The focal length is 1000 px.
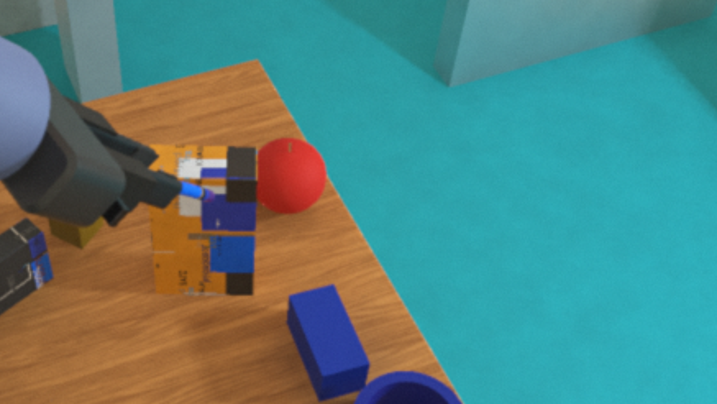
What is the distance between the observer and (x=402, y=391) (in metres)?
0.87

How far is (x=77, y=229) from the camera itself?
94.8 centimetres

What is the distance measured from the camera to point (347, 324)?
0.89 meters

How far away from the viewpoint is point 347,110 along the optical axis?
2159mm

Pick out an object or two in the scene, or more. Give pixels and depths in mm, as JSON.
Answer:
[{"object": "box", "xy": [4, 271], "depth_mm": 878}, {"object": "block", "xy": [327, 342], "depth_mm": 879}]

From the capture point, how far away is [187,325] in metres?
0.93

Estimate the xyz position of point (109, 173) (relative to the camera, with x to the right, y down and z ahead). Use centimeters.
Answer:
(-12.1, -1.4, 47.9)

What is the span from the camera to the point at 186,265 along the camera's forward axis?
35.99 inches

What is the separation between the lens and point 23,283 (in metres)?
0.91

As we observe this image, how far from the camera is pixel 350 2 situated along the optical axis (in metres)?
2.40
